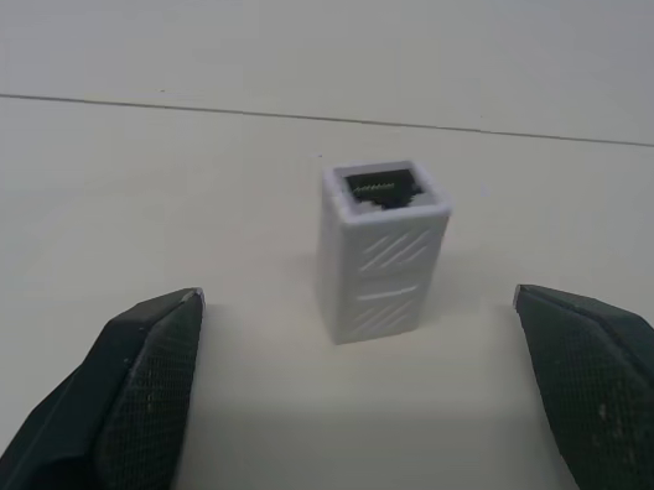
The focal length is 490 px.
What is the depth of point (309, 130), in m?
0.150
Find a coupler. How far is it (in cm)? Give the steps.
Pixel: (380, 250)
Endpoints: (318, 253), (439, 253)
Size in pixels = 439 − 318 = 121 px
True size ≈ 2.2 cm
Distance from the camera = focal length × true size ÷ size in pixels = 490 × 2.2 ÷ 121 = 8.9 cm
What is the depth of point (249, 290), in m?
0.107
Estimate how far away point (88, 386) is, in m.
0.062
